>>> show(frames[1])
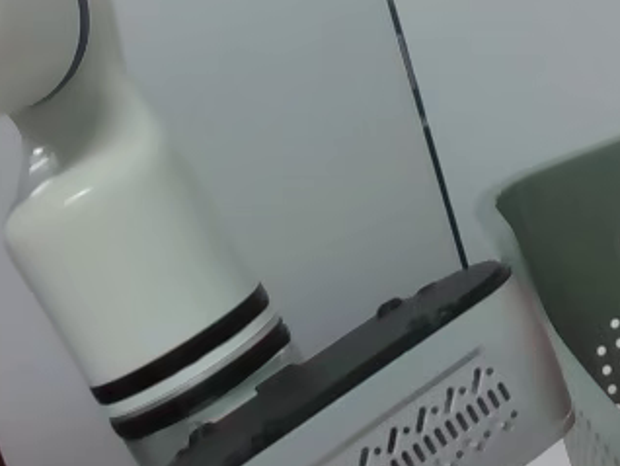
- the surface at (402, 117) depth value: 896 mm
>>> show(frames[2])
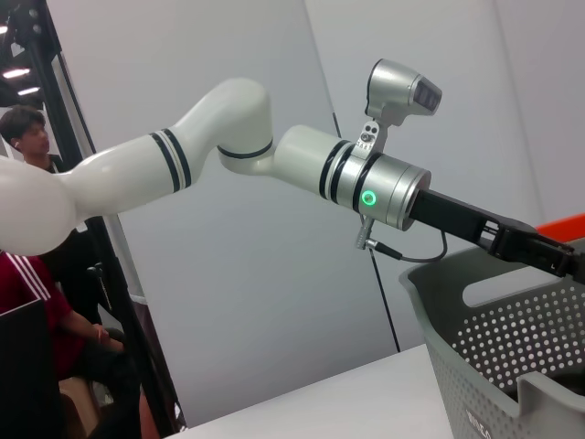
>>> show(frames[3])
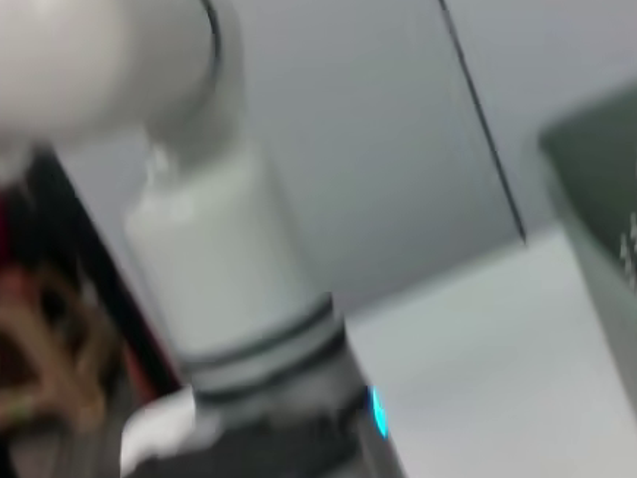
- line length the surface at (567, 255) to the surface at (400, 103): 242 mm
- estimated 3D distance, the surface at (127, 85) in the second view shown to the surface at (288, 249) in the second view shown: 374 mm
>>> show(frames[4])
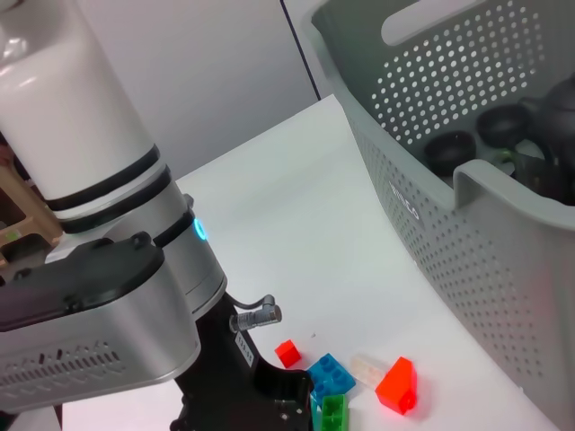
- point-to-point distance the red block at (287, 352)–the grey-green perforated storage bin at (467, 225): 207 mm
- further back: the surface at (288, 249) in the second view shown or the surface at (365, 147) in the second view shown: the surface at (288, 249) in the second view shown
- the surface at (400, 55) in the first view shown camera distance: 879 mm
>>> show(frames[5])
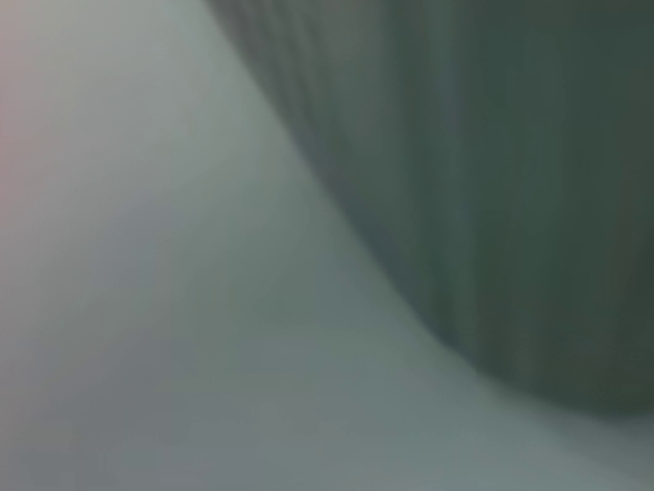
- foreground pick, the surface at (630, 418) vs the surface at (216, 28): the surface at (630, 418)
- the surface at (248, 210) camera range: 264 mm
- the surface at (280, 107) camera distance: 262 mm
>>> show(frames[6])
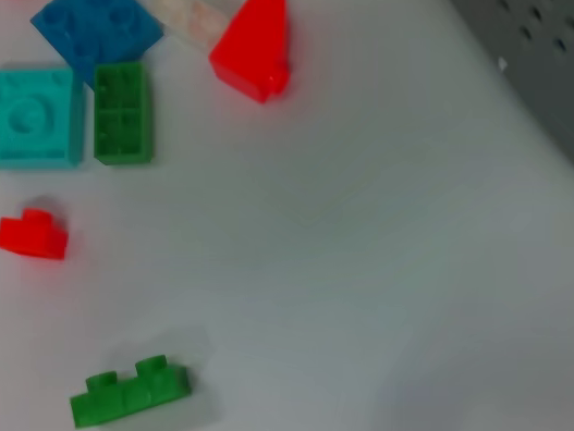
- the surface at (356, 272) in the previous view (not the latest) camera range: 258 mm
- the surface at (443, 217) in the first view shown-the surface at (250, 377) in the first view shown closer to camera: the surface at (250, 377) in the first view shown
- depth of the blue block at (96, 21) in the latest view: 229 mm
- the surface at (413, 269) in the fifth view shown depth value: 227 mm
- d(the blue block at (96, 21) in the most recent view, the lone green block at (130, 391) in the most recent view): 123 mm
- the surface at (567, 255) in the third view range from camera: 713 mm
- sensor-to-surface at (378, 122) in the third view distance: 868 mm
